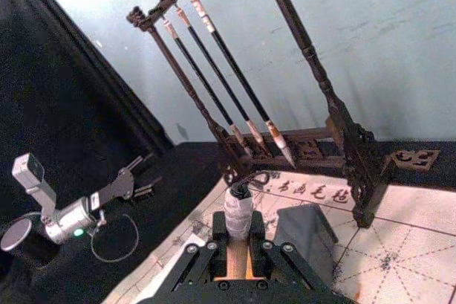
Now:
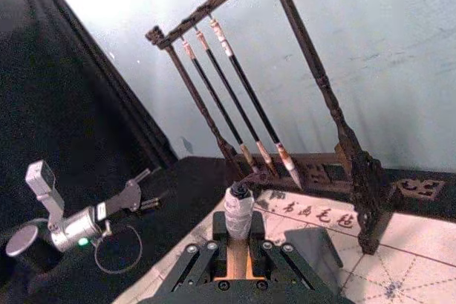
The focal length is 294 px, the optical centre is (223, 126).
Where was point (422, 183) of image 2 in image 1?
[417, 154]
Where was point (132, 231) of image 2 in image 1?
[127, 219]
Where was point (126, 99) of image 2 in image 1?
[117, 88]
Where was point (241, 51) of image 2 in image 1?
[226, 28]
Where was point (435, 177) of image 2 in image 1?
[430, 146]
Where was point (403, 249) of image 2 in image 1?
[398, 221]
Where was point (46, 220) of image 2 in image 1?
[39, 213]
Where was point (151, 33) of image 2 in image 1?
[132, 14]
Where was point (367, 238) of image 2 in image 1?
[361, 212]
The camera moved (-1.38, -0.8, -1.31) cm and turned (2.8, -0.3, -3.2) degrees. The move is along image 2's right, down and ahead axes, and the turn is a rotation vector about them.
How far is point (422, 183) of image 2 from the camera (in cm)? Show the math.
Same point in image 1: (417, 154)
Lens distortion: small
With the camera's turn undone = (417, 154) rotated by (-2.8, 0.3, 3.2) degrees = (418, 180)
Shift in x = 418 - 422 = -4 px, too small to triangulate
Estimated depth ≈ 38.2 cm
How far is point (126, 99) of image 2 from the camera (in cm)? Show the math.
Same point in image 1: (117, 88)
Lens distortion: small
With the camera's turn undone = (117, 88) rotated by (-2.8, 0.3, 3.2) degrees = (121, 97)
Shift in x = 121 - 126 = -5 px, too small to triangulate
Estimated depth ≈ 109.5 cm
